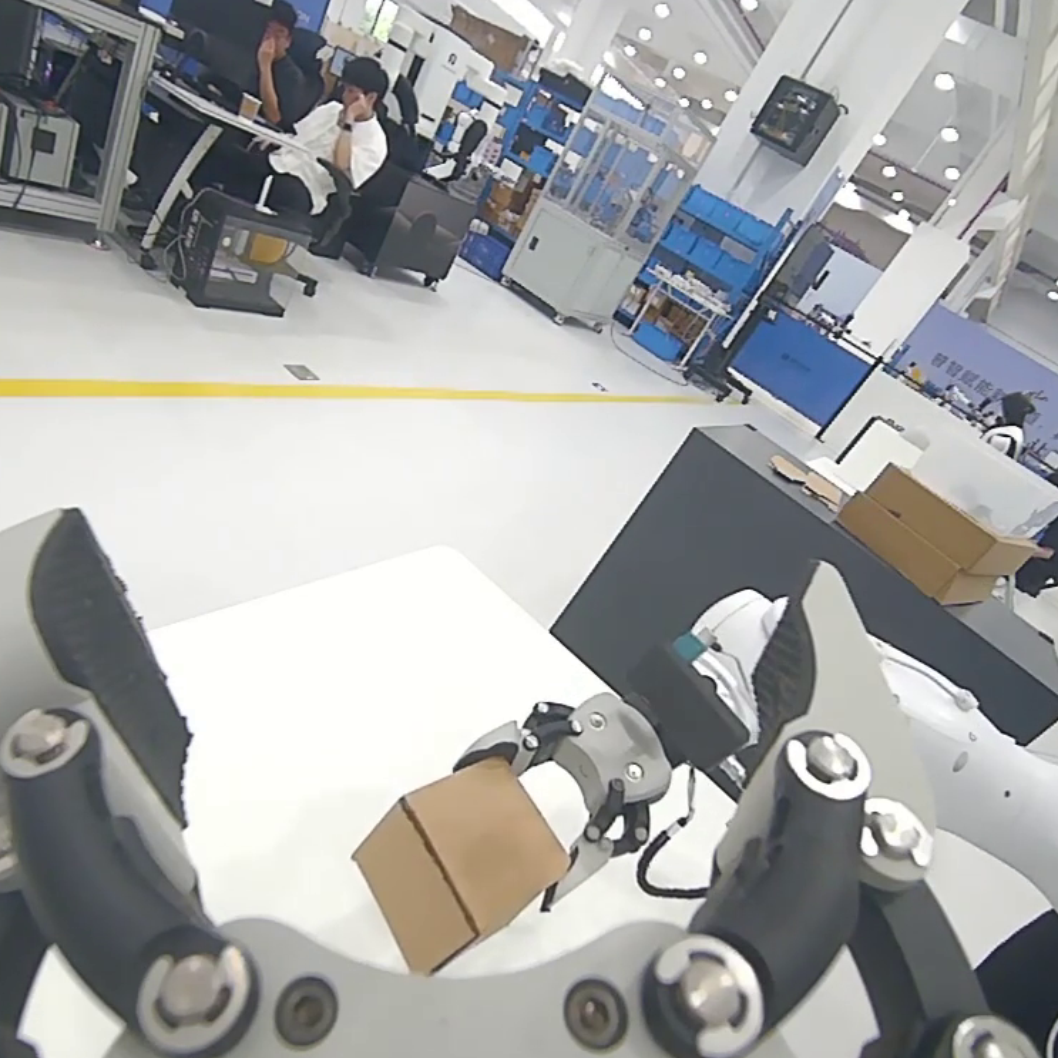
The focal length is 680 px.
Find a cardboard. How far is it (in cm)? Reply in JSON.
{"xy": [463, 853], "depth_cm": 36.4}
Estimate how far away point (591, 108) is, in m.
5.598
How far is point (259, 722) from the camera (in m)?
0.599
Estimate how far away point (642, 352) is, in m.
6.321
